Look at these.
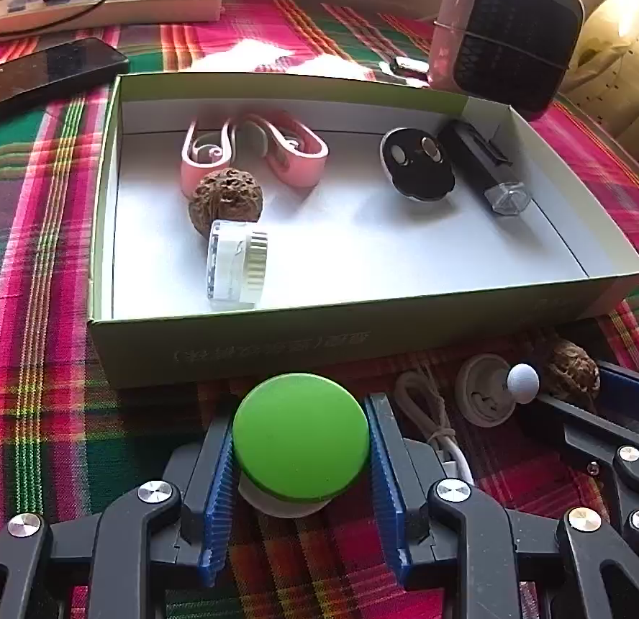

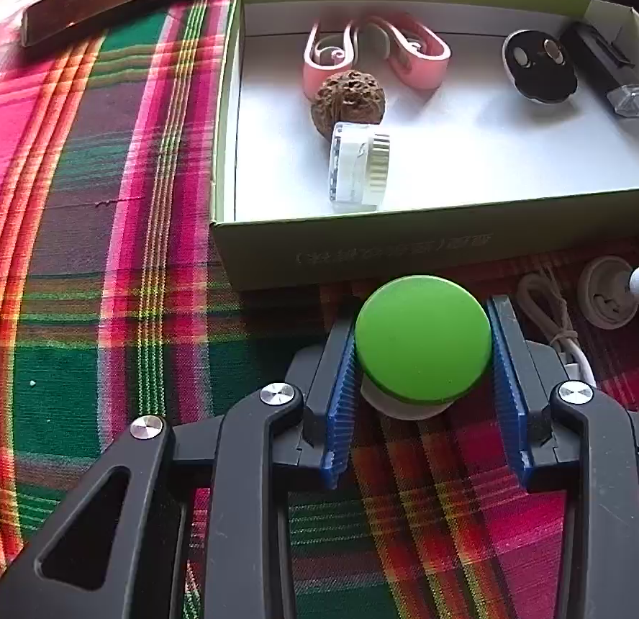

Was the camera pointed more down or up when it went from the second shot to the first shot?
up
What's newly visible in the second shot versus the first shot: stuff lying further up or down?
down
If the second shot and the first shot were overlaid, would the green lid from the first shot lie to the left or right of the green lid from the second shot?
left
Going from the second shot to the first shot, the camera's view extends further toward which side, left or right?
right
